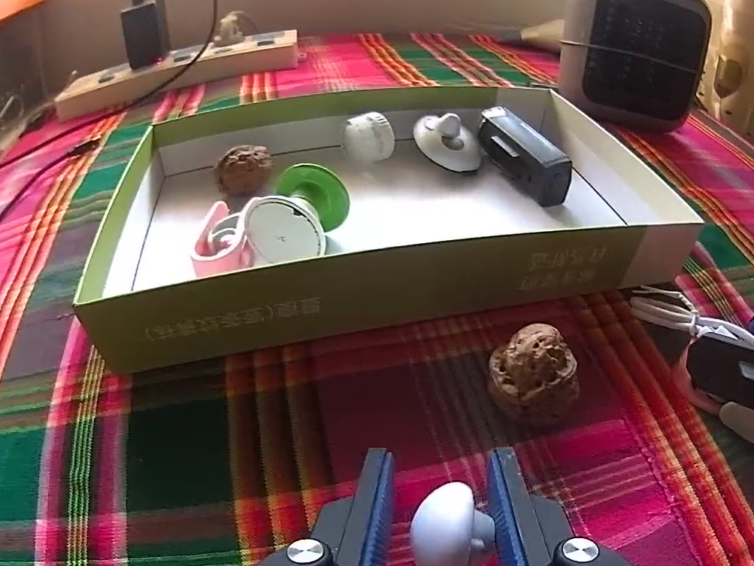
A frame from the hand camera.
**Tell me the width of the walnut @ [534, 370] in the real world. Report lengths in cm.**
2.7 cm

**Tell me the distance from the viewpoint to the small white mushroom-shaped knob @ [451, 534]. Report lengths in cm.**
9.4 cm

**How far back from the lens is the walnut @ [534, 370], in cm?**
12.6 cm

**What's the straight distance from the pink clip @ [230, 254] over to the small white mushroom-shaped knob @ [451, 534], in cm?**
12.4 cm

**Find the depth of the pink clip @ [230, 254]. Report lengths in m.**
0.155 m

